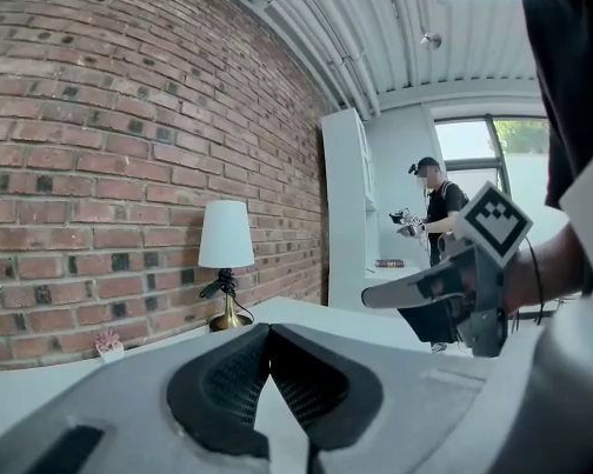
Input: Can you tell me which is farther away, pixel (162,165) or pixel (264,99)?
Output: pixel (264,99)
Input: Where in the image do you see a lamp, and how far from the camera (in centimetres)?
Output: (226,258), 41.3 centimeters
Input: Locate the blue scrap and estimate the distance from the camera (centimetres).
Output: Not found.
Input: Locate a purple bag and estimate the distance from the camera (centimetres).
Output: Not in frame.
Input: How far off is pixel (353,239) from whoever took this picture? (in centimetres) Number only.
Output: 115.5
